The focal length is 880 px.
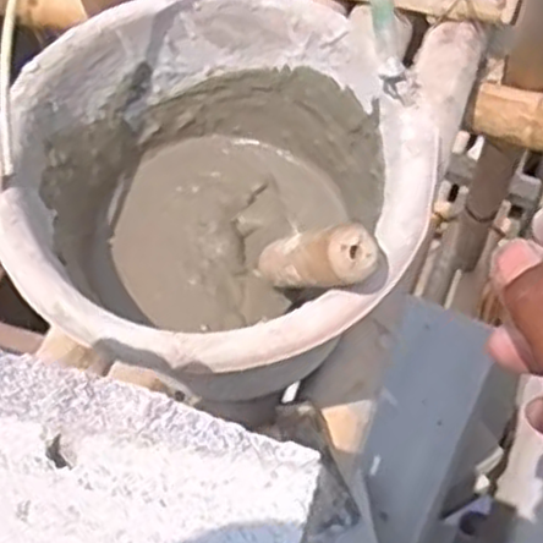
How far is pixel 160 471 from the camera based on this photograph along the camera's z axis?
19.7cm

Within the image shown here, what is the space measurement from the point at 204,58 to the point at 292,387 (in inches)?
10.21

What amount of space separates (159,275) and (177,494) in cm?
45.9

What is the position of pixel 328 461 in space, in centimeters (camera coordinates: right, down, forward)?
(4.0, 13.1, 62.4)

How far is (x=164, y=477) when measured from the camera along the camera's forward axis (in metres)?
0.197

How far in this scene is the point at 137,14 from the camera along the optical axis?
0.623 m

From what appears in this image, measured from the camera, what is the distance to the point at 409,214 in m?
0.510

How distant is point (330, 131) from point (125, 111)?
15.4 cm

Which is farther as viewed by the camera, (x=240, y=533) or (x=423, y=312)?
(x=423, y=312)

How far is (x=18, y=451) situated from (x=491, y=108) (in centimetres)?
76.8

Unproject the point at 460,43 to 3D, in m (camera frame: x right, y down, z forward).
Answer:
(0.185, -0.223, 0.844)

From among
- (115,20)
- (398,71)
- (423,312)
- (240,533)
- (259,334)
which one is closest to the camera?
(240,533)

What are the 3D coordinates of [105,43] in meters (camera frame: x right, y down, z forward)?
(-0.118, -0.162, 0.621)

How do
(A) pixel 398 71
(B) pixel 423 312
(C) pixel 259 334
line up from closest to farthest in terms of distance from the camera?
1. (C) pixel 259 334
2. (A) pixel 398 71
3. (B) pixel 423 312

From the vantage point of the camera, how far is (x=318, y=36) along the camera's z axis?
61.0 centimetres

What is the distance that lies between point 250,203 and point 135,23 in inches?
6.21

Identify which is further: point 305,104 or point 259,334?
point 305,104

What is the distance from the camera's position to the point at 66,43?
0.605 metres

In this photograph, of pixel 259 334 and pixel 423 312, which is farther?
pixel 423 312

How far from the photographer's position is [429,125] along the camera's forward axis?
21.66 inches

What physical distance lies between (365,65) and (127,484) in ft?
1.467

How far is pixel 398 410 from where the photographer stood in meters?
1.491

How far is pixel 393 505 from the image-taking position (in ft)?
4.604
